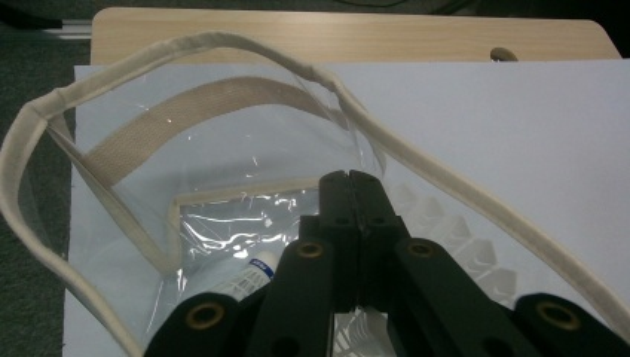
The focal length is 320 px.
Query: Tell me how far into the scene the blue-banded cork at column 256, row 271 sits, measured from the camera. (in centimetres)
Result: 26.0 centimetres
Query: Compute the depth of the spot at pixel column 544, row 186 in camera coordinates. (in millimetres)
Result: 388 millimetres
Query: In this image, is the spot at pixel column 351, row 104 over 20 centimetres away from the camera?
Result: no
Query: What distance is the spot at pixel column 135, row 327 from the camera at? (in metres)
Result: 0.251 metres
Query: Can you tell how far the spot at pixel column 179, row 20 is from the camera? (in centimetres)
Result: 38.5 centimetres
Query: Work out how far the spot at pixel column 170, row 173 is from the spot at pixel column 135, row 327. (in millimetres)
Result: 132 millimetres
